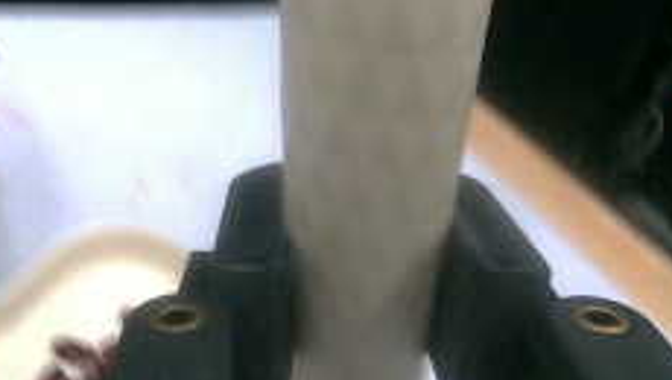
Q: What is the distance between the camera and point [65, 92]?
[A] 23.1 cm [B] 36.1 cm
A: [B] 36.1 cm
Q: Point [30, 42] and point [243, 124]: distance?
[A] 14.6 cm [B] 28.1 cm
A: [A] 14.6 cm
Q: Identify whichever of point [612, 261] and point [112, 220] lies farther from the camera.
[A] point [612, 261] [B] point [112, 220]
A: [A] point [612, 261]
Q: Between point [62, 346] and point [243, 124], which is at greater depth?
[A] point [243, 124] [B] point [62, 346]
A: [A] point [243, 124]
Q: How much distance separates the camera from point [138, 211]?
[A] 30.2 cm [B] 83.1 cm [C] 50.1 cm [D] 18.2 cm
A: [A] 30.2 cm
Q: what depth is point [30, 42] at
[A] 39.1 cm [B] 26.2 cm [C] 58.4 cm
A: [A] 39.1 cm
Q: I need the actual distance from point [65, 92] to point [62, 346], not the on-screen one.
[A] 17.9 cm [B] 10.7 cm
A: [A] 17.9 cm
